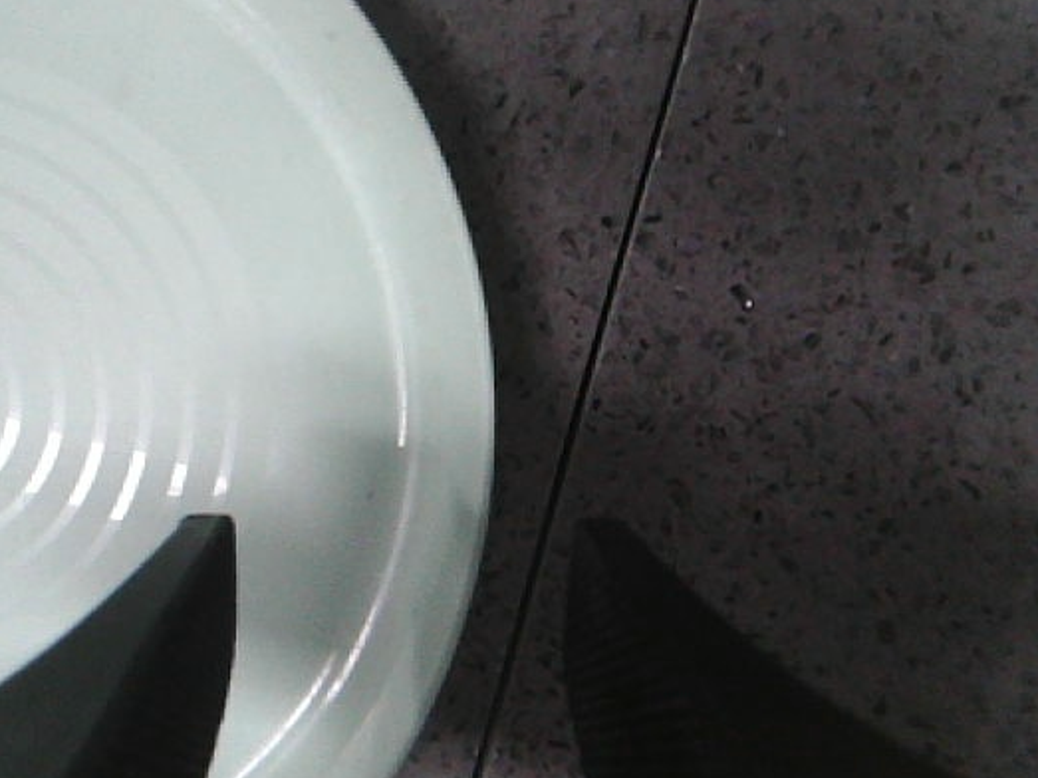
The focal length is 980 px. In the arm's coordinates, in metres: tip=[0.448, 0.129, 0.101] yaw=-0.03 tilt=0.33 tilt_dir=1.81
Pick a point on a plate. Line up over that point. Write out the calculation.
Plate: at (74, 294)
Spot straight below the gripper: (417, 543)
Gap right in the image ~ -0.056 m
Gap up in the image ~ 0.034 m
Image right, in the arm's axes = (cos(yaw), sin(yaw)) = (cos(-0.03), sin(-0.03)) = (1.000, -0.030)
Image up, in the arm's axes = (-sin(yaw), cos(yaw)) = (0.030, 1.000)
Move = gap right * image right + gap up * image up = -0.056 * (1.000, -0.030) + 0.034 * (0.030, 1.000) = (-0.055, 0.036) m
Target = tip + move = (0.448, 0.129) + (-0.055, 0.036) = (0.393, 0.165) m
Distance to move = sqrt((-0.055)**2 + 0.036**2) = 0.066 m
Lined up to begin with (within 0.02 m)? 0.066 >= 0.02, so no
